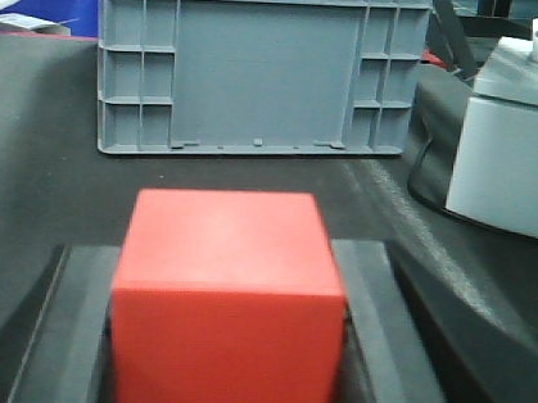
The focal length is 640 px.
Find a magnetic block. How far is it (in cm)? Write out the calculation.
Location: (230, 294)
Opposite edges: (112, 315), (343, 315)
Size in the image = 343 − 112 = 231 px
Physical size ≈ 3.3 cm
Depth = focal length × physical size ÷ size in the image = 640 × 3.3 ÷ 231 = 9.1 cm
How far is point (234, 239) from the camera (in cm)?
10.2
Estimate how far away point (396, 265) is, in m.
0.10
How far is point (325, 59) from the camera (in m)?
0.79
